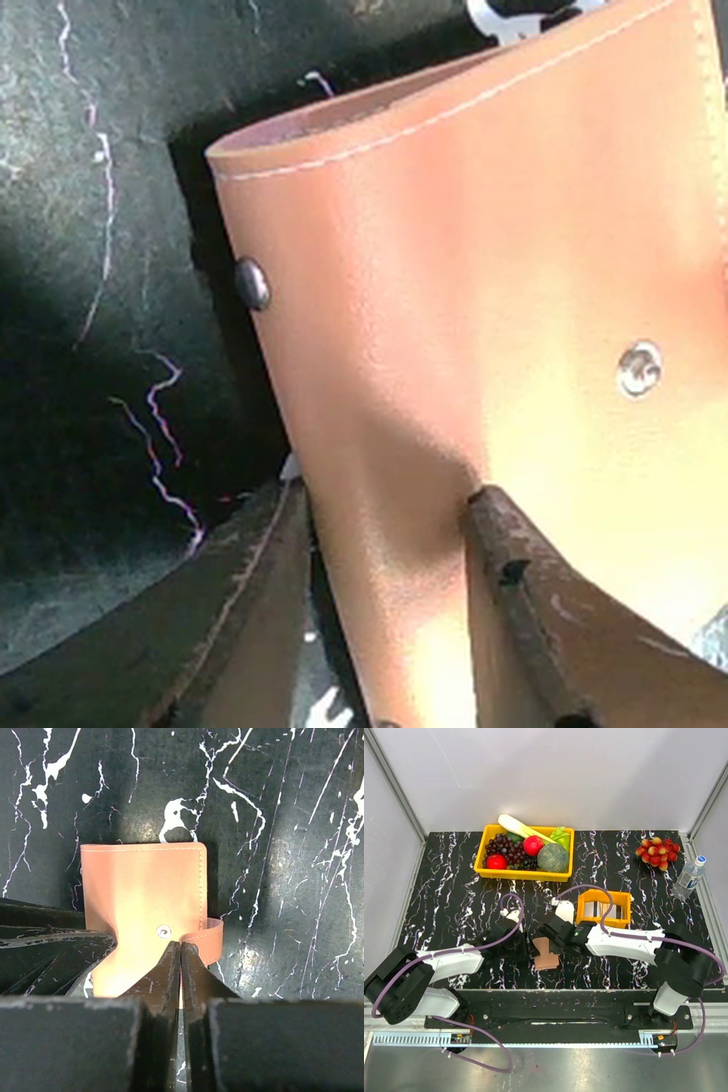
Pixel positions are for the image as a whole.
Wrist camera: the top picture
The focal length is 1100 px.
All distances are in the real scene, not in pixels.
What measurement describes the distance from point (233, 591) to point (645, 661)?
0.04 m

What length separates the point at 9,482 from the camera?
131 millimetres

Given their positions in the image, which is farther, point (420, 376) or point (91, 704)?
point (420, 376)

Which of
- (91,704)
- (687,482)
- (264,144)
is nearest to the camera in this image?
(91,704)

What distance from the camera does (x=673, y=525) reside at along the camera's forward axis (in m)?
0.17

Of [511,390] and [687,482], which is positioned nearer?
[511,390]

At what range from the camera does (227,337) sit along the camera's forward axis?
0.14 meters

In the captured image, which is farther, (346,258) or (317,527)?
(317,527)

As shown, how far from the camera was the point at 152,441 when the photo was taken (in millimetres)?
140

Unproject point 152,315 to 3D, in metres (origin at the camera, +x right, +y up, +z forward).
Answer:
(-0.026, 0.006, 0.136)

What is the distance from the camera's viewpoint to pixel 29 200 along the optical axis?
0.12 m

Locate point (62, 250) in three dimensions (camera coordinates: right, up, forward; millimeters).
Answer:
(-35, 13, 128)

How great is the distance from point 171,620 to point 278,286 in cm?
4.6

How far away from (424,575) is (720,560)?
6.8cm

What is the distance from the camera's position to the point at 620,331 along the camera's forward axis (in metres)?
0.15

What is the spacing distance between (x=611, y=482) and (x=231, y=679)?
9.2cm

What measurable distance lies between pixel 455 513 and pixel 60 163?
0.219 ft

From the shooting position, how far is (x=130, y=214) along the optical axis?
0.430 feet

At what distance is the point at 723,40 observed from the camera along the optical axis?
6.87 inches

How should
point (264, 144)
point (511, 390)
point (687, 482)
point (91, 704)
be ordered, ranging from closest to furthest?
point (91, 704) < point (264, 144) < point (511, 390) < point (687, 482)

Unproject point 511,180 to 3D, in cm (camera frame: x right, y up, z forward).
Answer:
(1.8, 2.3, 13.4)

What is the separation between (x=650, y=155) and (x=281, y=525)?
7.2 centimetres

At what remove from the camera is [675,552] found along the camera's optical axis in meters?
0.18
